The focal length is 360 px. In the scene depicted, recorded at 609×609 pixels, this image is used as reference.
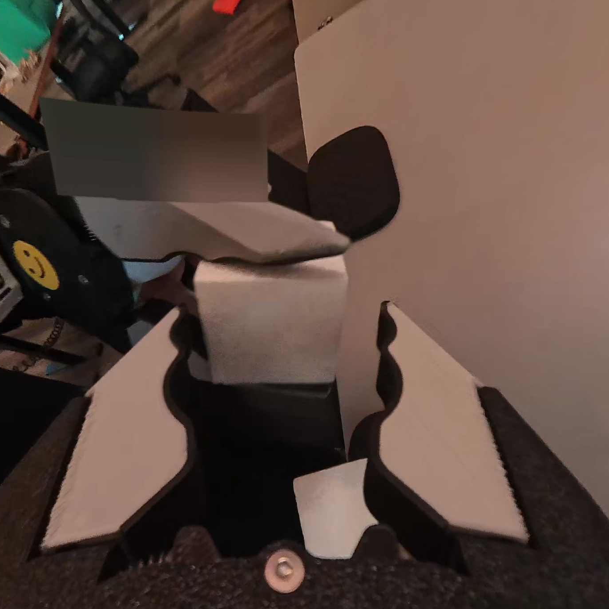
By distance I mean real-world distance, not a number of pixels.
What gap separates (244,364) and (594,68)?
557 mm

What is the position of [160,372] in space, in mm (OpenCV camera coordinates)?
(-39, 19, 93)

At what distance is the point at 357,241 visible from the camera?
519 millimetres

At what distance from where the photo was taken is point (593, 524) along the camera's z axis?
0.198 ft

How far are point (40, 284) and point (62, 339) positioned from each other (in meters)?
2.508

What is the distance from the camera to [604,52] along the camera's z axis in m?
0.459

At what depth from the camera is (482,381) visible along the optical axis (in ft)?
1.230

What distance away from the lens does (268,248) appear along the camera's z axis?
0.112m

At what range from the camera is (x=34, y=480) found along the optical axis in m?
0.062

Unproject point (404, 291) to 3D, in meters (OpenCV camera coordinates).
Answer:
(0.124, -0.011, 0.456)

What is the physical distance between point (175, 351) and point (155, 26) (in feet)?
15.085

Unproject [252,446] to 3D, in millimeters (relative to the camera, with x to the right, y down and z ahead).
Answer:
(-53, 146, 345)

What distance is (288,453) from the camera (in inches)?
14.75

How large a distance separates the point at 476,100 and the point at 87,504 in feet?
1.994

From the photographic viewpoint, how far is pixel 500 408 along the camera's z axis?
0.281ft

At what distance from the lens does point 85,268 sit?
15.3 centimetres

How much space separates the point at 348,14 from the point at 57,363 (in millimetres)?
2204
